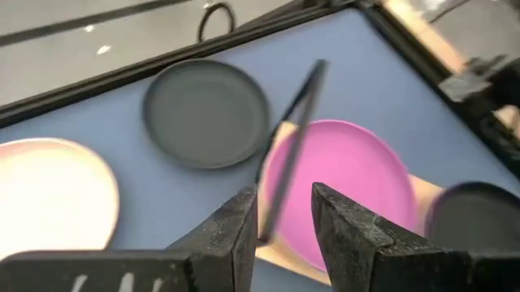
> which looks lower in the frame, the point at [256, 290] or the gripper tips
In the frame, the point at [256, 290] appears lower than the gripper tips.
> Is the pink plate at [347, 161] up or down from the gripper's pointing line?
Go down.
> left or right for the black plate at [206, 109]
Left.
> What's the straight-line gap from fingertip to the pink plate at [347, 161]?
Distance is 27.9 centimeters.
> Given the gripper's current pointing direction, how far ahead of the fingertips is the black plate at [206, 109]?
Close to 32.5 centimeters.
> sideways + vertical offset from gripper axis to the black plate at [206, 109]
Shift 10.1 centimeters left and 3.0 centimeters down.
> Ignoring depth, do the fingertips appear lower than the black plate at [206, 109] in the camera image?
Yes.
